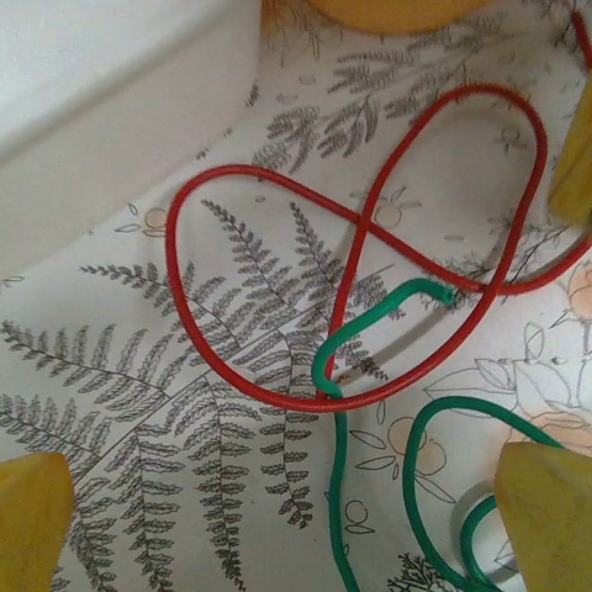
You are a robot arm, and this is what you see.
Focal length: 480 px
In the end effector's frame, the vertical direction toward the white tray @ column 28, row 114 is up.
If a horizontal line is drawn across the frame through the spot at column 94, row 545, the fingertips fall above it.
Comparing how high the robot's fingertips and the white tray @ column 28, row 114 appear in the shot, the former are lower.
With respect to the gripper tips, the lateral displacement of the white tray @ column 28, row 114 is 0.047 metres left.
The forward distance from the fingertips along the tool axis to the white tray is 0.024 metres.
